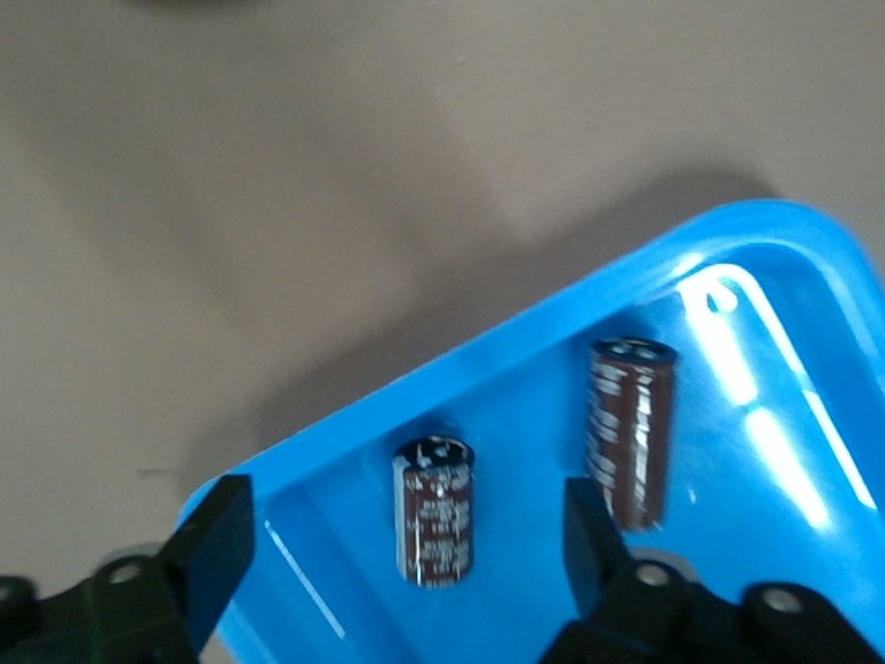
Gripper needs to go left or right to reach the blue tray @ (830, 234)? right
